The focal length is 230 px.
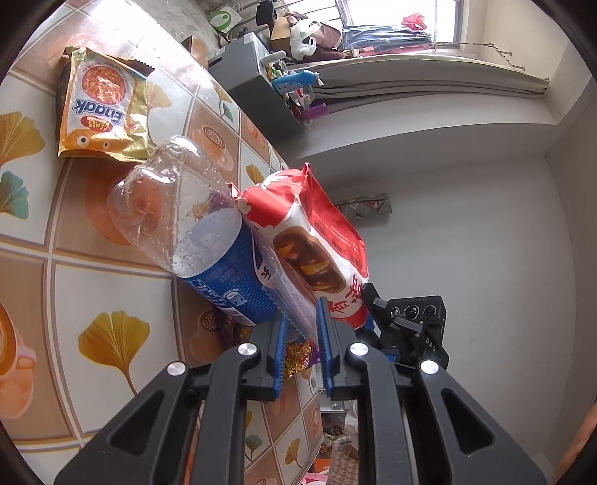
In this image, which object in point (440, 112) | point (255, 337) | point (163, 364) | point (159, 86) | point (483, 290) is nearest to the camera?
point (255, 337)

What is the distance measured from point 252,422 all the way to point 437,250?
5.651ft

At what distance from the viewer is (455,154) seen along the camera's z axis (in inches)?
51.75

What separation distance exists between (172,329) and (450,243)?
183.2cm

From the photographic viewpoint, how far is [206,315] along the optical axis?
7.67 inches

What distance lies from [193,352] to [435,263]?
5.742 ft

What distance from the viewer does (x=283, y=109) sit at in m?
0.942

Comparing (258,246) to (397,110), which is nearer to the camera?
(258,246)

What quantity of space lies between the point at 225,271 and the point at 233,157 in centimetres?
21.2

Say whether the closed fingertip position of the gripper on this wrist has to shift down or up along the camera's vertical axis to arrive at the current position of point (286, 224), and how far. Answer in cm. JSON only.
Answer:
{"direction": "up", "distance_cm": 5.1}

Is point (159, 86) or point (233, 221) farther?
point (159, 86)

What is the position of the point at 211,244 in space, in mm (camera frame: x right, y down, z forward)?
(-52, -4, 129)

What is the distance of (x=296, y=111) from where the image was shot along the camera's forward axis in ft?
3.383

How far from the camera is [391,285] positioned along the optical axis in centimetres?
161.2

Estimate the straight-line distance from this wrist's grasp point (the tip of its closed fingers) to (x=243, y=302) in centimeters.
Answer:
4.7

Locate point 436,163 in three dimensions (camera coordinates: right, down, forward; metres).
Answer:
(1.073, -0.679, 1.466)

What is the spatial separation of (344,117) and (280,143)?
437 mm

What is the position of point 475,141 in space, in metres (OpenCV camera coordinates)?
(1.251, -0.768, 1.122)

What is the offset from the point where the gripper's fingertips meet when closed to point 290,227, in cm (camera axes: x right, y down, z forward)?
(-0.5, -4.9, 1.4)

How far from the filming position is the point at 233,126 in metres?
0.302

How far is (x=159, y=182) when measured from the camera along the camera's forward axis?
0.336ft

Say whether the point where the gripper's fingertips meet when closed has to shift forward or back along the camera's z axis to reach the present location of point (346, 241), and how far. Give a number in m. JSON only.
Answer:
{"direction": "forward", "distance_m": 0.064}

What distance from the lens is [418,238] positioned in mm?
1575

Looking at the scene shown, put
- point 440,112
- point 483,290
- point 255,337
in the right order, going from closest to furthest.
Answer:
point 255,337
point 440,112
point 483,290

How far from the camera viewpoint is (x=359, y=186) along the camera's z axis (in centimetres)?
177.8

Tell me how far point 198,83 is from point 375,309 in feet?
1.137

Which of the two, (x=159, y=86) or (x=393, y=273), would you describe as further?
(x=393, y=273)
